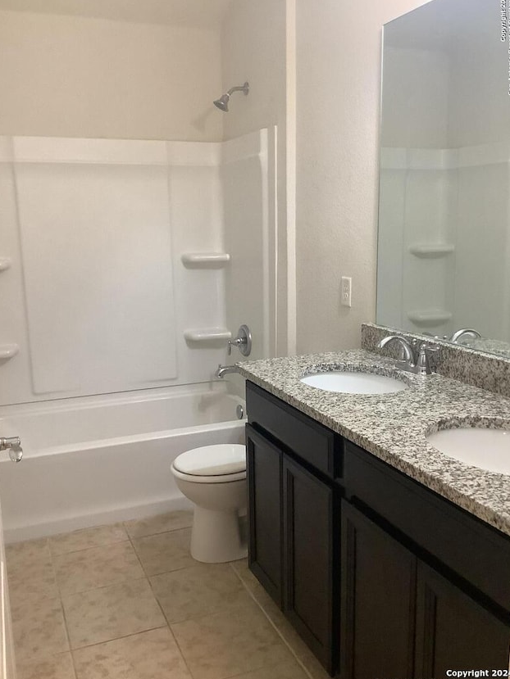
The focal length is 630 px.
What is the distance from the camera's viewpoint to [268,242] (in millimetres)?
2989

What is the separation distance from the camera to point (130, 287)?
3.49 meters

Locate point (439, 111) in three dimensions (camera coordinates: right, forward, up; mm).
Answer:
(578, 1975, 715)

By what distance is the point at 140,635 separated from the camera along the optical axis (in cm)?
212

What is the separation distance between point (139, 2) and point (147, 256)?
128 centimetres

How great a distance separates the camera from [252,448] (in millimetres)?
2154

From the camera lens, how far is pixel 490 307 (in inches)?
73.1

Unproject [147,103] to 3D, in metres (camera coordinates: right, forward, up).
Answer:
(-0.58, 3.38, 1.27)

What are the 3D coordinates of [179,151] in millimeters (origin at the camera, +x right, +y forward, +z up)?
(-418, 3457, 1033)

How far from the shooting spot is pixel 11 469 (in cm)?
270

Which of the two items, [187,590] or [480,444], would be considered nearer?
[480,444]

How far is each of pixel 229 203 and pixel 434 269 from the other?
166cm

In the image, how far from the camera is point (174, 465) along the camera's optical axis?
255 centimetres

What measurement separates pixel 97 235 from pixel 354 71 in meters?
1.68

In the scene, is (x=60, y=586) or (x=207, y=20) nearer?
(x=60, y=586)

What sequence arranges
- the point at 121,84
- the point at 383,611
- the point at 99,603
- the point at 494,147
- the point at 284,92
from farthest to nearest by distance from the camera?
the point at 121,84, the point at 284,92, the point at 99,603, the point at 494,147, the point at 383,611

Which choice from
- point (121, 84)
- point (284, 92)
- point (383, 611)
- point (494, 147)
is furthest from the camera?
point (121, 84)

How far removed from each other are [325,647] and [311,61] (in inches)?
84.2

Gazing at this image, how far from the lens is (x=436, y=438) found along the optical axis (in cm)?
153

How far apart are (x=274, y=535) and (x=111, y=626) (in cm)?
67

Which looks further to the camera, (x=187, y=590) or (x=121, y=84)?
(x=121, y=84)

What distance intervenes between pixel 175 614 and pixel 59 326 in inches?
68.1

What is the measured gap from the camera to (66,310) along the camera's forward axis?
3.37 meters
